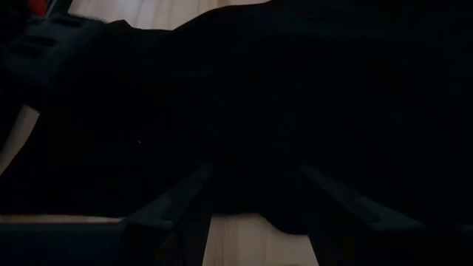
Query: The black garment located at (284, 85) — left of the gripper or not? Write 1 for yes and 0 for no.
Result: 0
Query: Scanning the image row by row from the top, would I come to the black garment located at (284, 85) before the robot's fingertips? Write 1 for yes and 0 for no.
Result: 1.
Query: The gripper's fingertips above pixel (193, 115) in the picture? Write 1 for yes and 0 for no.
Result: 0.
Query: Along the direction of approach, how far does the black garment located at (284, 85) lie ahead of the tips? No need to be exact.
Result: Approximately 14 centimetres.
